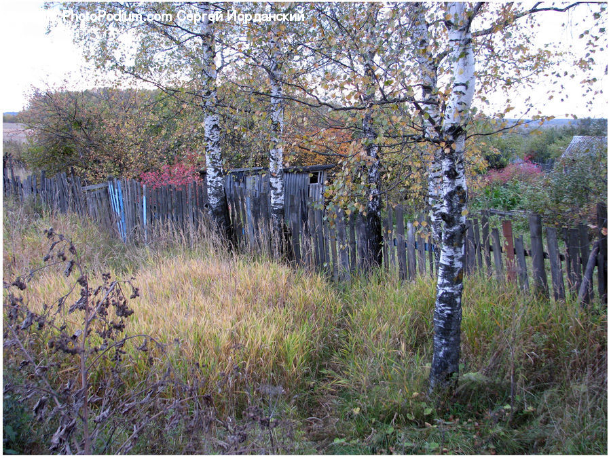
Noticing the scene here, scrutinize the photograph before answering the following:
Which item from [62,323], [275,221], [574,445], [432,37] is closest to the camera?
[574,445]

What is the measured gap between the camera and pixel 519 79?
409 centimetres

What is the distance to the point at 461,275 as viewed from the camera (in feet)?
9.41

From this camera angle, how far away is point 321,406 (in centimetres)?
301

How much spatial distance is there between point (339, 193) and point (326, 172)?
332 inches

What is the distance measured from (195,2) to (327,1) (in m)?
2.92

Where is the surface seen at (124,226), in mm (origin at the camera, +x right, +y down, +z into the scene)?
(-3965, -45, 8273)

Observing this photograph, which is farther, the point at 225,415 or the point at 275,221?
the point at 275,221

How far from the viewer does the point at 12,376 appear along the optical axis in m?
2.74

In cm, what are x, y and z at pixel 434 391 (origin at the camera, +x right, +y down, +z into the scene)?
(96, 121, 280)

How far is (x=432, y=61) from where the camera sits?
3.46 metres

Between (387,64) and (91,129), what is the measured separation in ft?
39.6

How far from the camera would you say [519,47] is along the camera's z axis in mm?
3238

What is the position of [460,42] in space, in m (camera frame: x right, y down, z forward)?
(1.12, -1.35, 2.72)

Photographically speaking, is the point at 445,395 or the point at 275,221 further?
the point at 275,221

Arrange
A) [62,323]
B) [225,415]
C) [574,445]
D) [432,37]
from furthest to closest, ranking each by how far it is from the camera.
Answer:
[432,37] > [62,323] > [225,415] > [574,445]

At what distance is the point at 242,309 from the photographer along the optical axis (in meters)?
3.78

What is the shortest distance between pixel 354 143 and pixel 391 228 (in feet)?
6.98

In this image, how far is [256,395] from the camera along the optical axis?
9.62ft

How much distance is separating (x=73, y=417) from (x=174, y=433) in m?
0.63

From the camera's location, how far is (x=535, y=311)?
10.9 ft

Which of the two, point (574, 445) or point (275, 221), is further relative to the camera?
point (275, 221)

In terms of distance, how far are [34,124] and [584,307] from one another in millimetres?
15011
